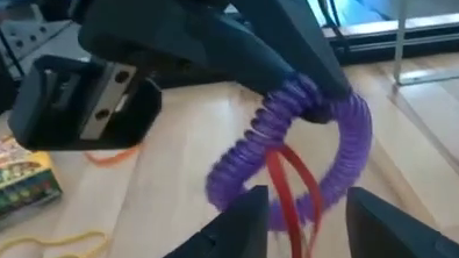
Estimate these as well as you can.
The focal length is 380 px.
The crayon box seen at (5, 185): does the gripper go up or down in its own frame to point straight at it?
down

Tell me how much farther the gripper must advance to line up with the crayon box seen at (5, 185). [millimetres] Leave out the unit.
169

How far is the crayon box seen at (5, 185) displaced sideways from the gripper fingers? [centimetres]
left 22.9

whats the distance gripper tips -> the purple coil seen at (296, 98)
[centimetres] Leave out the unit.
3.1

